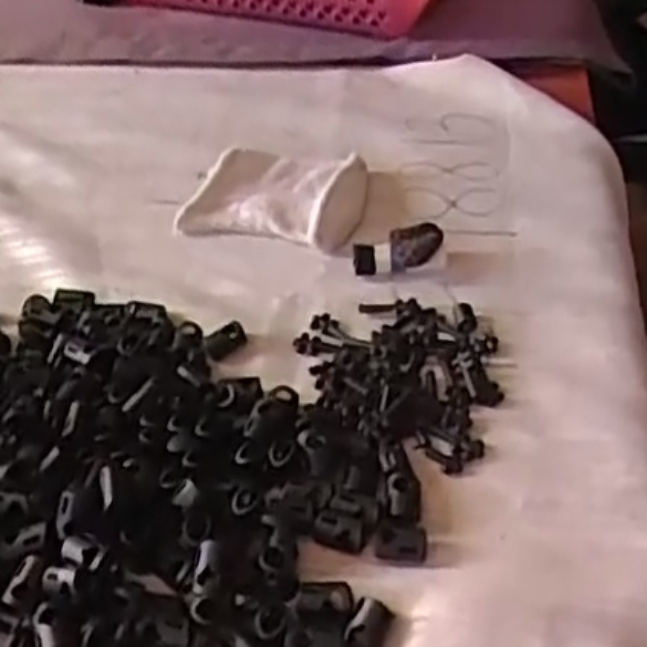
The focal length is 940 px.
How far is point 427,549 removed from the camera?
0.354 meters

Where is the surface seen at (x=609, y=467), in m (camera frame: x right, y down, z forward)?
(0.113, 0.057, 0.374)

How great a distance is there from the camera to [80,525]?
354 millimetres

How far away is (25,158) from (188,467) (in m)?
0.279

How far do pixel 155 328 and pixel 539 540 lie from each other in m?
0.201

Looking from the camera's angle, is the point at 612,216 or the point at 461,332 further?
the point at 612,216

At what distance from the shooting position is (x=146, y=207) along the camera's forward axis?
21.21 inches

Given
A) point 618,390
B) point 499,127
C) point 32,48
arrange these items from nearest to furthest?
1. point 618,390
2. point 499,127
3. point 32,48

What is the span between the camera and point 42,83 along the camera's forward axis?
637 millimetres

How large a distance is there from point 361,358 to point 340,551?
9.7 centimetres

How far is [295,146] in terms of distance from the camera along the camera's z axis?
574mm

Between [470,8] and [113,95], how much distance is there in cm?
24.3

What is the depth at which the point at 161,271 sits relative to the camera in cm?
49.3

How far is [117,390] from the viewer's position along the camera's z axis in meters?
0.409

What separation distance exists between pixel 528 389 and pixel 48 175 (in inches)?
12.30

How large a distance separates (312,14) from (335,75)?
0.060 m

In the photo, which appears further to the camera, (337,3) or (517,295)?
(337,3)

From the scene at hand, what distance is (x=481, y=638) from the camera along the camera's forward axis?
1.073 feet

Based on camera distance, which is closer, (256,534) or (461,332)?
(256,534)

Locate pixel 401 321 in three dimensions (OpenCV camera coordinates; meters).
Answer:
(0.037, -0.001, 0.444)

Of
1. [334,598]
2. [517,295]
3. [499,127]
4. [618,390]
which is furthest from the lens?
[499,127]

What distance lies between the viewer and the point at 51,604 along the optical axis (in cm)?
34.0

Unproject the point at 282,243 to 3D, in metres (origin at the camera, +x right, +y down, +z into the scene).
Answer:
(-0.022, -0.042, 0.497)
